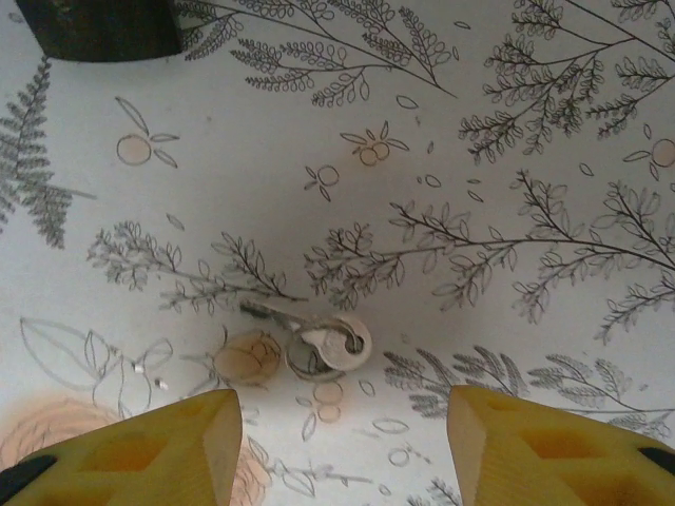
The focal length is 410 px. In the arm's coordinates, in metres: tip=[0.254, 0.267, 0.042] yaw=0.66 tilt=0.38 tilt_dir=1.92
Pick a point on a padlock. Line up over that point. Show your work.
Padlock: at (100, 25)
Where the gripper would land: (332, 364)
Gap right in the picture ≈ -0.052 m
Gap up in the picture ≈ 0.087 m
Picture right, in the arm's axes = (cos(yaw), sin(yaw)) = (cos(0.66), sin(0.66)) = (0.790, 0.613)
Picture up, in the arm's axes = (-sin(yaw), cos(yaw)) = (-0.613, 0.790)
Move = gap right × picture right + gap up × picture up = -0.052 × (0.790, 0.613) + 0.087 × (-0.613, 0.790) = (-0.094, 0.037) m
Goal = tip + move = (0.254, 0.267) + (-0.094, 0.037) = (0.160, 0.304) m
Distance to move = √((-0.094)² + 0.037²) = 0.101 m
Already lined up (within 0.02 m)? 0.101 ≥ 0.02, so no
